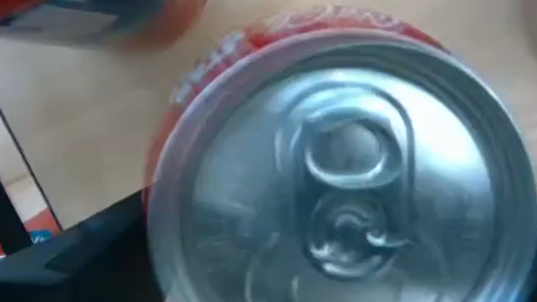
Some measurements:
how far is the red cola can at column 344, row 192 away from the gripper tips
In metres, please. 0.041 m
